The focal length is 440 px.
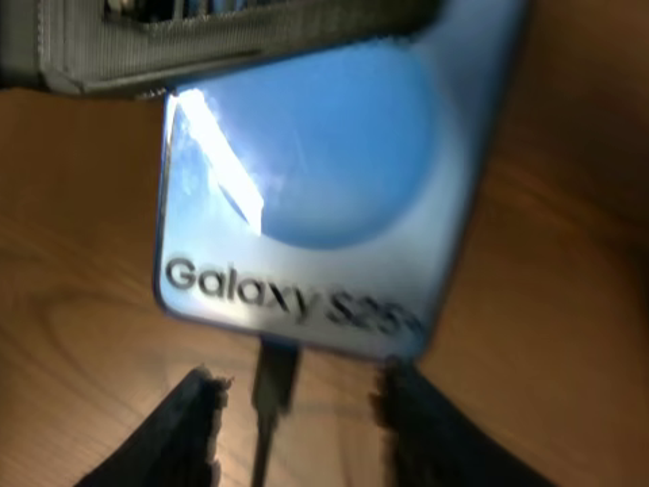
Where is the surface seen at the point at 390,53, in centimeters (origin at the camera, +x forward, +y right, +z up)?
(9.2, 1.3, 3.9)

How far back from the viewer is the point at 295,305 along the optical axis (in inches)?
4.40

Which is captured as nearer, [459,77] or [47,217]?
[459,77]

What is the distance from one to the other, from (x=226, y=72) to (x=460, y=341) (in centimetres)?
28.8

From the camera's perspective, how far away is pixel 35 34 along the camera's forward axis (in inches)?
3.03

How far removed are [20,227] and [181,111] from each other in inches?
13.20

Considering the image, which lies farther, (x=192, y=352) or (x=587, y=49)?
(x=587, y=49)

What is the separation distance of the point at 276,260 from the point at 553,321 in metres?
0.290

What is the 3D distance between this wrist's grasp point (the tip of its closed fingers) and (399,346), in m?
0.034

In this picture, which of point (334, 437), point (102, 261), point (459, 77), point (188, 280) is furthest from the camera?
point (102, 261)

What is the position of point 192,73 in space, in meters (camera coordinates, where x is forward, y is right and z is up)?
(0.088, -0.027, 0.035)

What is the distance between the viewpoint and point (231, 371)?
1.085 feet

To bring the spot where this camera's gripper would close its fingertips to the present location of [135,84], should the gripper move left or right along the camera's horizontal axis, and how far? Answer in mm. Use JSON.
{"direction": "left", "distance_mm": 30}

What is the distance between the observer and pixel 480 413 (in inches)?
12.73

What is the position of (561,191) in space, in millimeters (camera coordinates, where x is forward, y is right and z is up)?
(346, 178, 39)

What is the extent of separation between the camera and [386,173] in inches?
3.96

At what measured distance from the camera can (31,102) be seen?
1.196ft

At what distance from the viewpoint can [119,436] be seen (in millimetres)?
326

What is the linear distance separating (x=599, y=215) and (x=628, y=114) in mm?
84

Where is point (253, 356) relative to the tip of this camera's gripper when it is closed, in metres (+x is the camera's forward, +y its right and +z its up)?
(0.239, -0.046, -0.052)

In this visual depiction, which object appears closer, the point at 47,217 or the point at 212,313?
the point at 212,313

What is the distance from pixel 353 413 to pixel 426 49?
11.25 inches

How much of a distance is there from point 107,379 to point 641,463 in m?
0.389

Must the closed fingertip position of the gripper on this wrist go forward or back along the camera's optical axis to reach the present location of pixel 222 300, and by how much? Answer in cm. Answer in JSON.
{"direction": "forward", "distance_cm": 1.9}

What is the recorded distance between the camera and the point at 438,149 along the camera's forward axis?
9.8 centimetres

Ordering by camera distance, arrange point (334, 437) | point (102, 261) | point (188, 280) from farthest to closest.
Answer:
point (102, 261) > point (334, 437) > point (188, 280)

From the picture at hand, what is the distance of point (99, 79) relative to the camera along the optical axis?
82 mm
